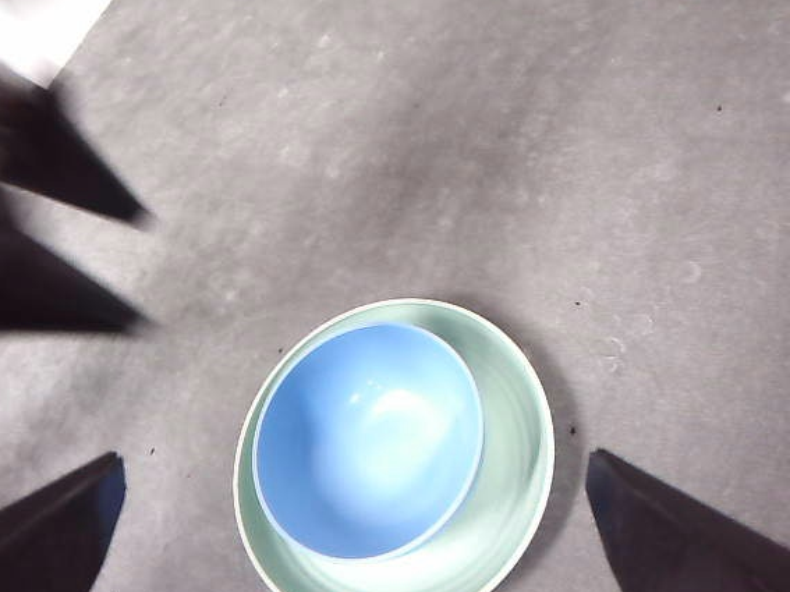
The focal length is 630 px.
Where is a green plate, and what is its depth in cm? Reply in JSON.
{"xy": [510, 447], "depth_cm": 36.2}
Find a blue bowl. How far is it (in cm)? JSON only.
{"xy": [364, 440], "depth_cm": 39.9}
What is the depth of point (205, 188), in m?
0.595
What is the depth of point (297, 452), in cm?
38.8
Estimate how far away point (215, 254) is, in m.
0.545
